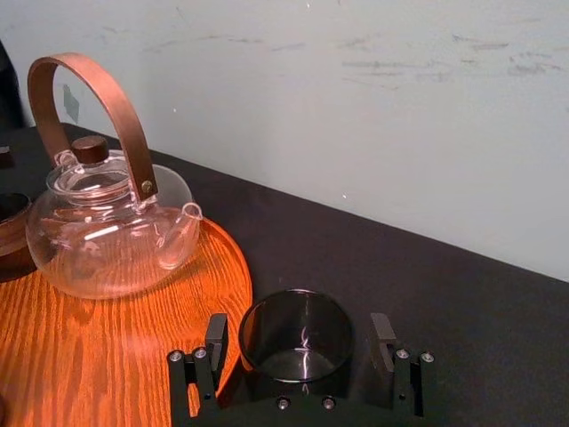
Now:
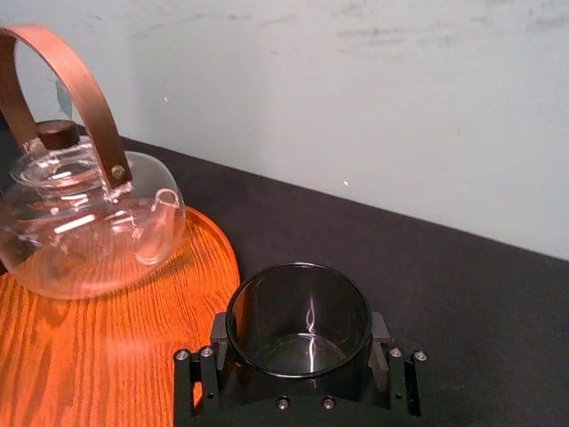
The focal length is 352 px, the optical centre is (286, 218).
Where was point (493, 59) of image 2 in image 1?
[480, 96]
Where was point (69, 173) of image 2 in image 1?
[99, 186]
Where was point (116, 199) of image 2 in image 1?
[142, 210]
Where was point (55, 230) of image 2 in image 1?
[85, 237]
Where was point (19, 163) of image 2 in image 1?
[53, 174]
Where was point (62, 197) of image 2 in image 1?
[92, 207]
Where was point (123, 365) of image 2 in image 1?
[149, 359]
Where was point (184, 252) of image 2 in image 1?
[197, 258]
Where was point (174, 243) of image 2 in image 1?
[190, 250]
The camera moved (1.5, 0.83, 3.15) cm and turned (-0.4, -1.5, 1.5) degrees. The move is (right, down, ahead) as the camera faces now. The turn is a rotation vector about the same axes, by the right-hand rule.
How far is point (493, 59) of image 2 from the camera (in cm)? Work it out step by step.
In image 1: (480, 96)
Lens distortion: small
Without the rotation = (480, 96) rotated by (0.4, 1.5, -1.5) degrees = (489, 86)
Shift in y = 86 - 59 = 27 px
Pixels from centre = 86 - 218 = -132 px
Depth = (focal length * move down - pixels from centre * move ahead) / shift = (352 * 0.83 - (-132) * 3.15) / 27 = (292.16 - (-415.8)) / 27 = 707.96 / 27 = 26.2 cm
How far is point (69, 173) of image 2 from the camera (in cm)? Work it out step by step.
In image 1: (99, 186)
Lens distortion: small
Without the rotation = (99, 186) rotated by (0.4, 1.5, -1.5) degrees = (110, 189)
Shift in x = 110 - 69 = 41 px
Pixels from centre = 110 - 286 = -176 px
Depth = (focal length * move right - pixels from centre * move ahead) / shift = (352 * 1.5 - (-176) * 3.15) / 41 = (528 - (-554.4)) / 41 = 1082.4 / 41 = 26.4 cm
